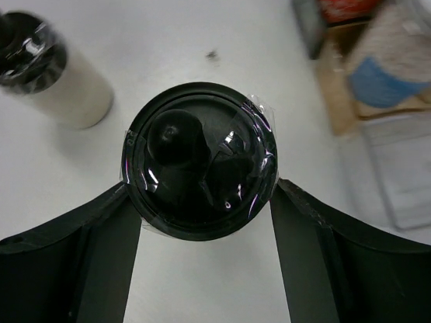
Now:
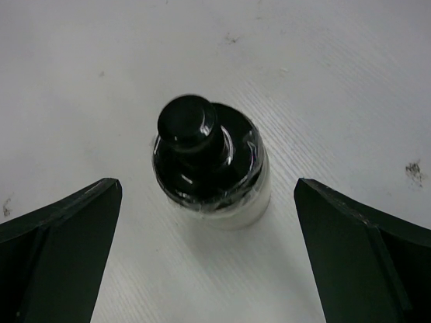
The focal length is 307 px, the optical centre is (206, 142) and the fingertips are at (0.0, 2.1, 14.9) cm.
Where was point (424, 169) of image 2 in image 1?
[219, 54]
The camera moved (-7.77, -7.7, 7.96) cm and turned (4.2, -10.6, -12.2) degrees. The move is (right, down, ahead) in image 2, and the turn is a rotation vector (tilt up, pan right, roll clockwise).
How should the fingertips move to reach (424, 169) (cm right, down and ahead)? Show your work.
In image 1: (219, 54)
Lens distortion: small
Corrected for the turn = (219, 54) rotated by (-4.2, 10.6, 12.2) degrees = (292, 86)
Shift in x = 292 - 424 = -132 px
Pixels from centre = 292 - 206 = 86 px
Depth = (focal length * move right - pixels from centre * move ahead) / shift = (307 * (-7.77) - 86 * 7.96) / (-132) = (-2385.39 - 684.56) / (-132) = -3069.95 / (-132) = 23.3 cm
Right of the camera: about 16.8 cm
Down from the camera: about 2.1 cm
From the fingertips = (right, down, depth) - fingertips = (16.8, 2.1, 23.3) - (0.0, 2.1, 14.9) = (16.8, 0.0, 8.4) cm
Is that point where the fingertips would close? no
